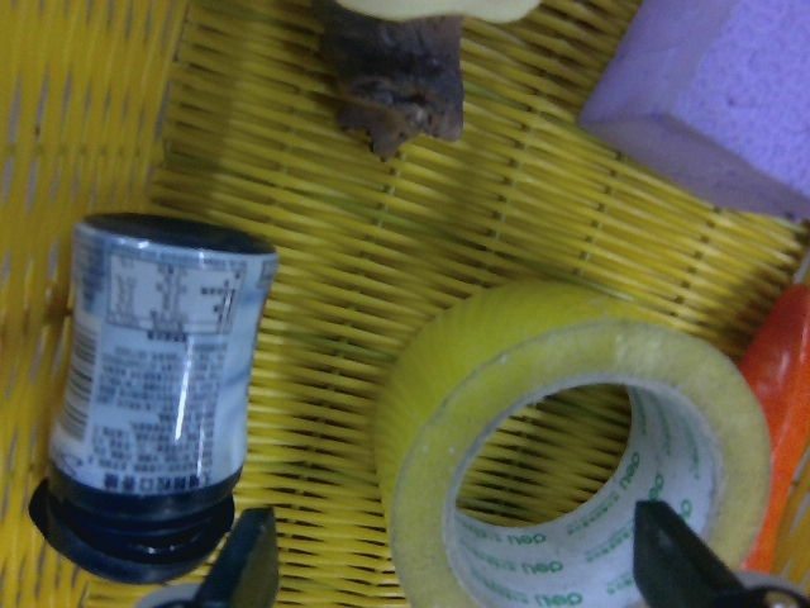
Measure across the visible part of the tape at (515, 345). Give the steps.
True size ≈ 11.3 cm
Opposite edges: (376, 445), (768, 445)
Size in the image = 768 - 376 = 392 px
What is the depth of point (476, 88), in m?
0.18
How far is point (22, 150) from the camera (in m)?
0.12
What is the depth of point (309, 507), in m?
0.21
